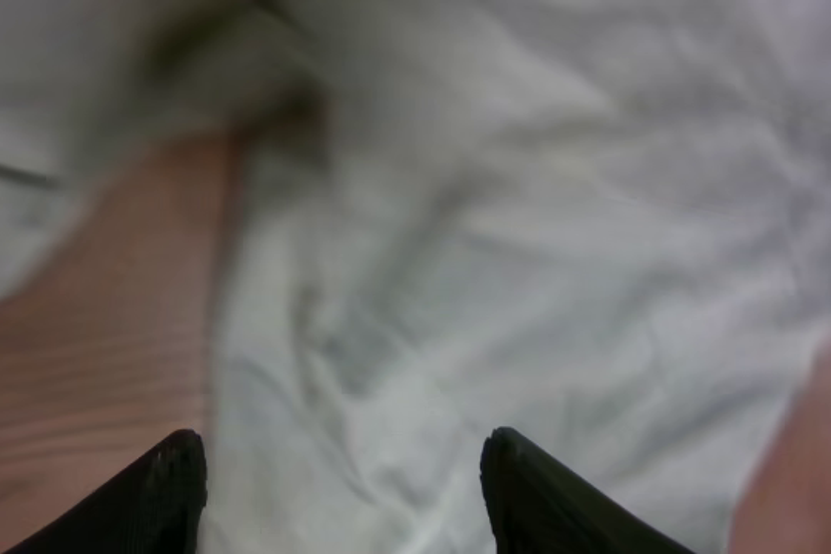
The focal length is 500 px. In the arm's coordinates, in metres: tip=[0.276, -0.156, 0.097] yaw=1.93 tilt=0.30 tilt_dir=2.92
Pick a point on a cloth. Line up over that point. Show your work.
Cloth: pixel (531, 262)
Where the gripper would land: (298, 308)
Offset right in the picture ≈ 0.096 m
Offset up in the picture ≈ 0.017 m
Picture right, in the arm's axes = (cos(yaw), sin(yaw)) = (cos(1.93), sin(1.93)) = (-0.352, 0.936)
Picture up, in the arm's axes = (-sin(yaw), cos(yaw)) = (-0.936, -0.352)
Move = offset right * picture right + offset up * picture up = 0.096 * (-0.352, 0.936) + 0.017 * (-0.936, -0.352) = (-0.050, 0.084) m
Target = tip + move = (0.276, -0.156) + (-0.050, 0.084) = (0.226, -0.072) m
Length of the move = sqrt((-0.050)^2 + 0.084^2) = 0.098 m
Already lined up (within 0.02 m)? 0.098 >= 0.02, so no
